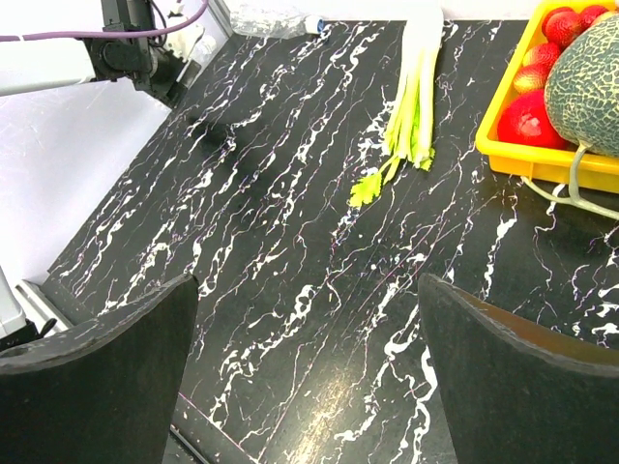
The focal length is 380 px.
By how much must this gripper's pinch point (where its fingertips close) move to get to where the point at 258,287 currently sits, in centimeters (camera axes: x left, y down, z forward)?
(7.3, 5.1, 36.9)

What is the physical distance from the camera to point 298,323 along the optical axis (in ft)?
1.541

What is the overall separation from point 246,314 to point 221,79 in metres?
0.550

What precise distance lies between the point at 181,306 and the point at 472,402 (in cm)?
9.5

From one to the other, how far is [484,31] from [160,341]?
662 mm

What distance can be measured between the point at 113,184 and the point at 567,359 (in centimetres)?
86.2

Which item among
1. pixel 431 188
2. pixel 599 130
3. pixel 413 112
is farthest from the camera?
pixel 413 112

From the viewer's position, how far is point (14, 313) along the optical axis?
0.464 metres

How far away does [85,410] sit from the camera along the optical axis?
7.5 cm

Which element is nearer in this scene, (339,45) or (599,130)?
(599,130)

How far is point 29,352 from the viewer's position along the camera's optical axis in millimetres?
76

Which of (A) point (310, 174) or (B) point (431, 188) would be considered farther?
(A) point (310, 174)

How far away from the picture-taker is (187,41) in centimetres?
66.2

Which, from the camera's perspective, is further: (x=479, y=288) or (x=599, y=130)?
(x=479, y=288)

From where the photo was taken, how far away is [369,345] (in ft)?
1.385

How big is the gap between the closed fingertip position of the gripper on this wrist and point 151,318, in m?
0.062

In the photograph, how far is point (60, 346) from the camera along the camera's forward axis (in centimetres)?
8.0

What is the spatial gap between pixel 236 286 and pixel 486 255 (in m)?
0.325

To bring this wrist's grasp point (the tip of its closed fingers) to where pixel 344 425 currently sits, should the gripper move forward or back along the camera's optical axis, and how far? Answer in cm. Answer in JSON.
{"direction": "forward", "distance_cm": 24.4}

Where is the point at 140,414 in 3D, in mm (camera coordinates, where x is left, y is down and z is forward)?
(45, 47, 98)

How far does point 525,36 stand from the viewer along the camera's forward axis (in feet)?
1.525

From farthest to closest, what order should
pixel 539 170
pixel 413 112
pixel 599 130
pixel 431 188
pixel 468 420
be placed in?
pixel 413 112 → pixel 431 188 → pixel 539 170 → pixel 599 130 → pixel 468 420

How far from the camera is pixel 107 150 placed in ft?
2.565

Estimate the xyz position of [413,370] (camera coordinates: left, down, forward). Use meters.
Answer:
(-0.104, 0.140, 0.392)

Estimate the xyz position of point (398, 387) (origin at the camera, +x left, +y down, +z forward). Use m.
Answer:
(-0.089, 0.156, 0.390)

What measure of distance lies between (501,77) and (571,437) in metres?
0.572

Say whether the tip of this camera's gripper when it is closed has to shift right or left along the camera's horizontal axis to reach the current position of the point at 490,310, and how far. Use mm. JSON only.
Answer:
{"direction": "right", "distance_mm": 50}
